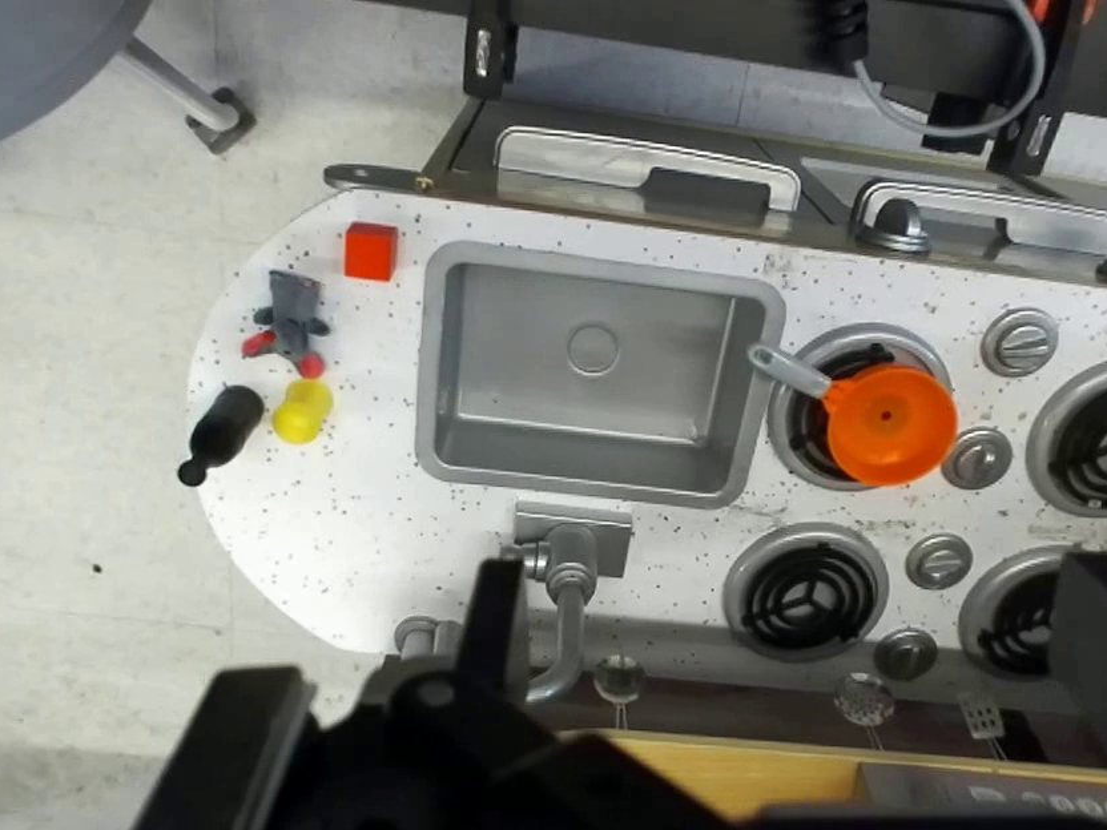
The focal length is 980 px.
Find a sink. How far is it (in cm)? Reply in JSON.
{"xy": [438, 361], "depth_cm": 71.1}
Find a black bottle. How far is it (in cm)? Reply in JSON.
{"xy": [225, 427], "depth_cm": 69.7}
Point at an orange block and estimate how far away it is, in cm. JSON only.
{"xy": [371, 250], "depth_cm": 64.7}
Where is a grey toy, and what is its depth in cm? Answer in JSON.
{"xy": [290, 319], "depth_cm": 68.4}
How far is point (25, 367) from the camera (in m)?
1.288
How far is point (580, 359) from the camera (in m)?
0.755
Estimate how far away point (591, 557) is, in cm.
79.3
